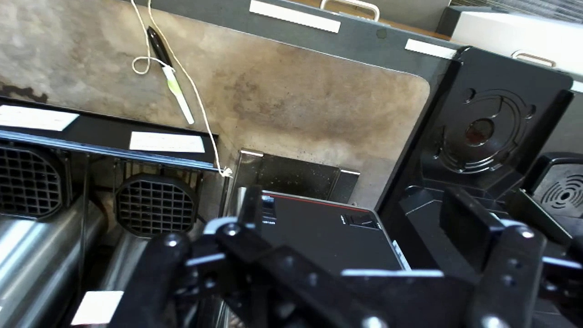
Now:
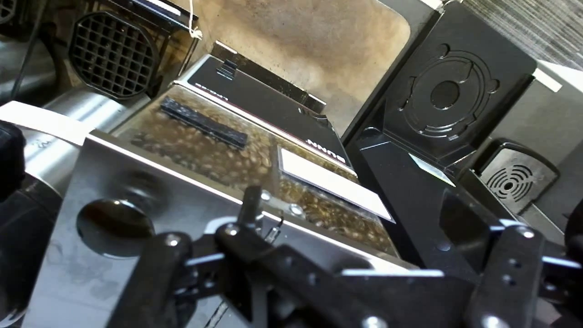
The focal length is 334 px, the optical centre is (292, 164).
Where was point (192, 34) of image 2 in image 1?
[222, 174]
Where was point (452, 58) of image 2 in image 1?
[479, 99]
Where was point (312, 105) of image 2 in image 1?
[346, 178]
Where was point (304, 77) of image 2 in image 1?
[332, 154]
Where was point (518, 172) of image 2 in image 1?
[574, 182]
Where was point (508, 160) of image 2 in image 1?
[560, 174]
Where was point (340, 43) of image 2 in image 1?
[360, 116]
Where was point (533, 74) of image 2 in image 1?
[571, 89]
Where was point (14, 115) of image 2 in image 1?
[93, 312]
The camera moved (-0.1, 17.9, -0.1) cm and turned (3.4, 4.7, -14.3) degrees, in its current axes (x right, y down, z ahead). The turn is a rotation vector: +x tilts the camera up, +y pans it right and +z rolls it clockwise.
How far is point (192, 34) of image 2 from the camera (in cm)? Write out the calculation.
Same point in image 1: (222, 174)
Lens distortion: small
With the camera's turn undone = (222, 174) rotated by (-3.4, -4.7, 14.3) degrees = (190, 173)
Shift in y = 173 - 34 = 139 px
Pixels from centre = 173 - 164 = 9 px
Depth = (focal length * move down - pixels from centre * move ahead) / shift = (334 * 17.9 - 9 * (-0.1)) / 139 = (5978.6 - (-0.9)) / 139 = 5979.5 / 139 = 43.0 cm
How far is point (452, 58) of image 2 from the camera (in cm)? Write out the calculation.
Same point in image 1: (479, 99)
Lens distortion: small
With the camera's turn undone = (479, 99) rotated by (-3.4, -4.7, 14.3) degrees = (451, 164)
Shift in y = 164 - 58 = 106 px
Pixels from centre = 164 - 164 = 0 px
Depth = (focal length * move down - pixels from centre * move ahead) / shift = (334 * 17.9 - 0 * (-0.1)) / 106 = (5978.6 - 0) / 106 = 5978.6 / 106 = 56.4 cm
